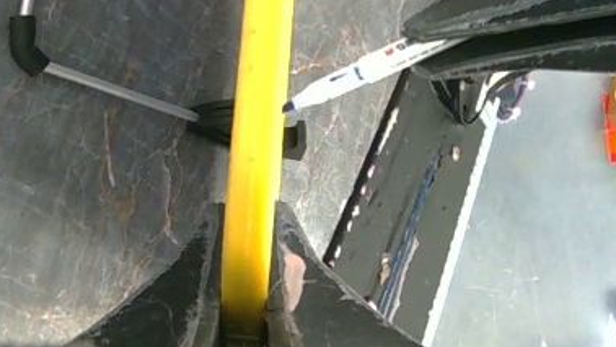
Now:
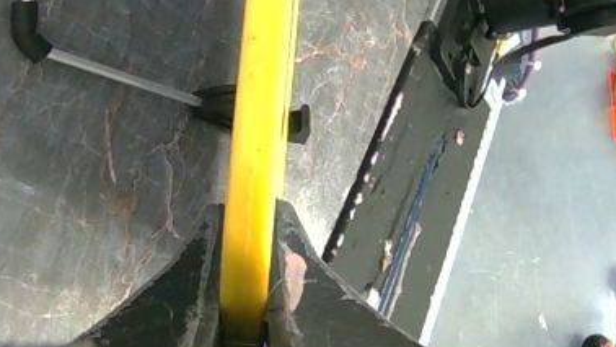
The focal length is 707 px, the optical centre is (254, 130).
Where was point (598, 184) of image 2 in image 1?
[594, 206]
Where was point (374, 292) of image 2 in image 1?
[372, 304]
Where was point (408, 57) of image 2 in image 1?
[403, 73]
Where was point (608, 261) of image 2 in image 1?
[606, 283]
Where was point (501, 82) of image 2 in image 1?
[495, 100]
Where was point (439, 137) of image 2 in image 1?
[435, 152]
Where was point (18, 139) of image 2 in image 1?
[18, 139]
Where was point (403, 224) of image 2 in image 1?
[400, 237]
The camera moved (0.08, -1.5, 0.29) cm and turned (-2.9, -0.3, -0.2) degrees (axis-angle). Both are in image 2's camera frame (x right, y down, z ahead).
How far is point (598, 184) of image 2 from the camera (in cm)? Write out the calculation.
In image 1: (594, 206)
Lens distortion: small
Without the rotation = (594, 206) rotated by (2.9, 0.3, 0.2) degrees = (597, 171)
Parallax in y = 171 - 184 = -13 px
Pixels from centre = 171 - 130 = 41 px
Depth = (focal length * move down - pixels from centre * move ahead) / parallax = (707 * (-1.5) - 41 * 0.29) / (-13) = (-1060.5 - 11.89) / (-13) = -1072.39 / (-13) = 82.5 cm
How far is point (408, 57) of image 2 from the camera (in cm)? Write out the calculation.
In image 1: (403, 73)
Lens distortion: small
Without the rotation = (403, 73) rotated by (2.9, 0.3, 0.2) degrees = (408, 37)
Parallax in y = 37 - 57 = -20 px
Pixels from centre = 37 - 130 = -93 px
Depth = (focal length * move down - pixels from centre * move ahead) / parallax = (707 * (-1.5) - (-93) * 0.29) / (-20) = (-1060.5 - (-26.97)) / (-20) = -1033.53 / (-20) = 51.7 cm
